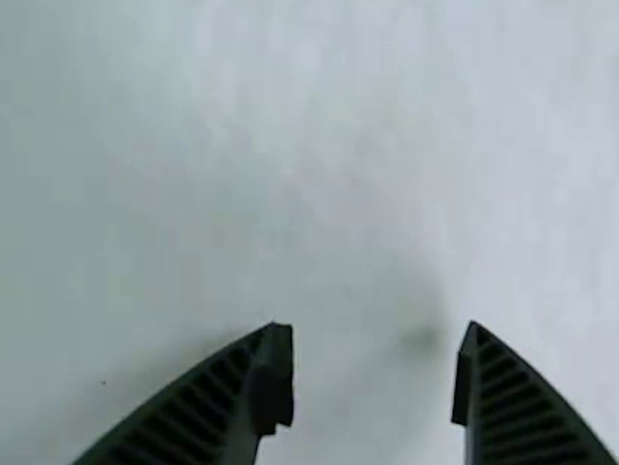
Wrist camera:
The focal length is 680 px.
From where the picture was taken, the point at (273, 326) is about 4.9 in away.
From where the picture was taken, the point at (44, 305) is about 5.6 in away.
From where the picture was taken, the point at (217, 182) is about 5.3 in away.
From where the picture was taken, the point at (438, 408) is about 5.2 in away.
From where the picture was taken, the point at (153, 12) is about 5.3 in away.
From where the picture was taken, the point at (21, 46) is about 5.5 in away.
